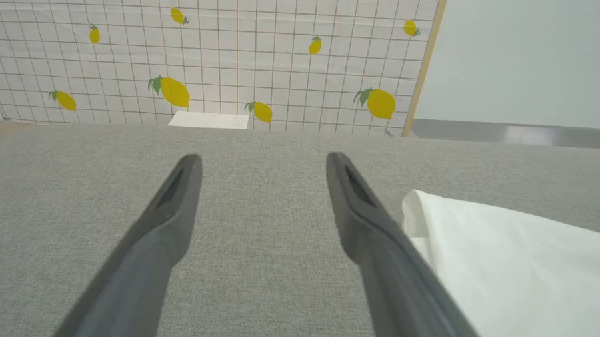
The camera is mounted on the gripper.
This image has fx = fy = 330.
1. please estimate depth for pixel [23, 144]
374 millimetres
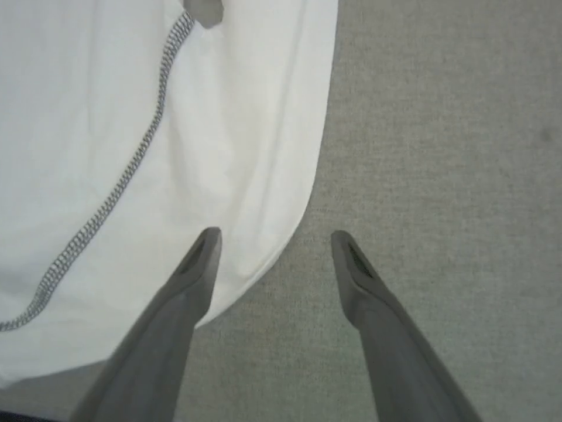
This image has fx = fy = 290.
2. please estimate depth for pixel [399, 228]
139 millimetres
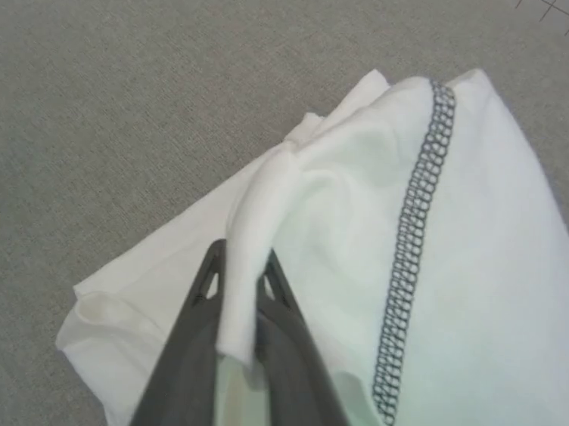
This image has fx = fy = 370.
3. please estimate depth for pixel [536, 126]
227 millimetres
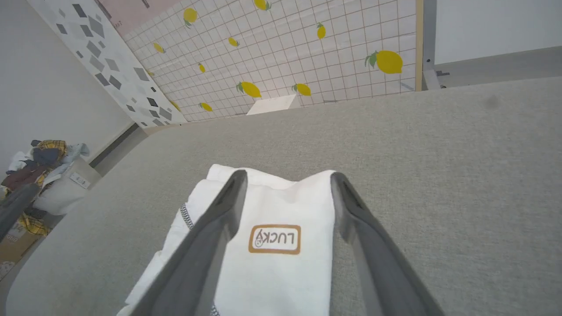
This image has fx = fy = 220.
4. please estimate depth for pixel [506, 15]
669 millimetres
